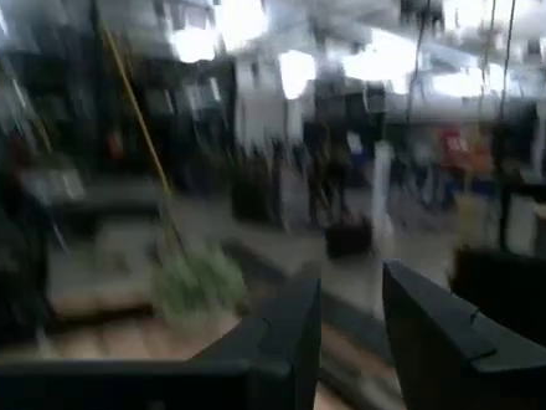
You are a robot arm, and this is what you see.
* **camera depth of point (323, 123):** 483 centimeters.
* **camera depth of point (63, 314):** 69 centimeters.
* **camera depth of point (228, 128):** 504 centimeters.
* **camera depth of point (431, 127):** 447 centimeters.
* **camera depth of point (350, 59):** 461 centimeters.
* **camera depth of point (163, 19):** 469 centimeters.
